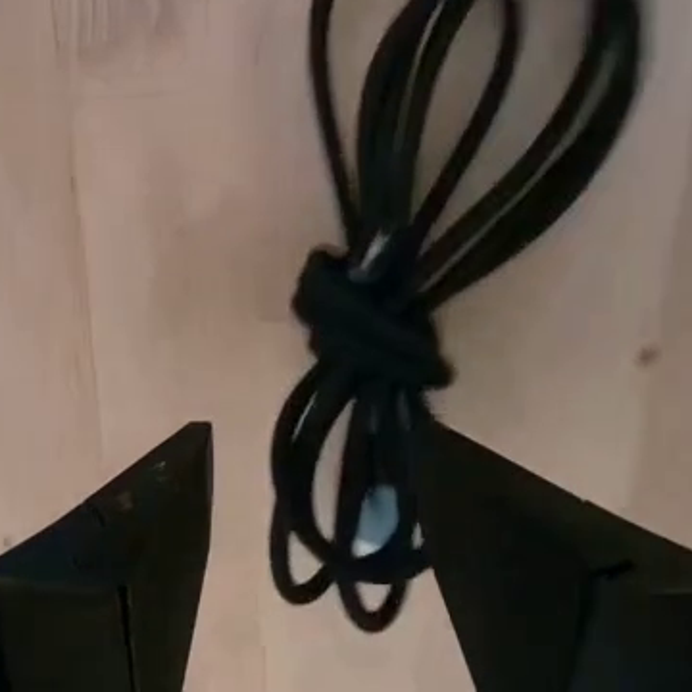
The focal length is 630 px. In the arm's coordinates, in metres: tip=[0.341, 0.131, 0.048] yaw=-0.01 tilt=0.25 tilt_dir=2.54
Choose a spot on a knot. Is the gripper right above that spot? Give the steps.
Knot: at (375, 329)
Where the gripper would land: (326, 418)
Gap right in the image ~ 0.010 m
Gap up in the image ~ 0.019 m
Image right, in the arm's axes = (cos(yaw), sin(yaw)) = (cos(-0.01), sin(-0.01)) = (1.000, -0.010)
Image up, in the arm's axes = (-sin(yaw), cos(yaw)) = (0.010, 1.000)
Move = gap right * image right + gap up * image up = 0.010 * (1.000, -0.010) + 0.019 * (0.010, 1.000) = (0.010, 0.019) m
Goal = tip + move = (0.341, 0.131) + (0.010, 0.019) = (0.351, 0.150) m
Distance to move = sqrt(0.010**2 + 0.019**2) = 0.021 m
Lined up (within 0.02 m)? 0.021 >= 0.02, so no
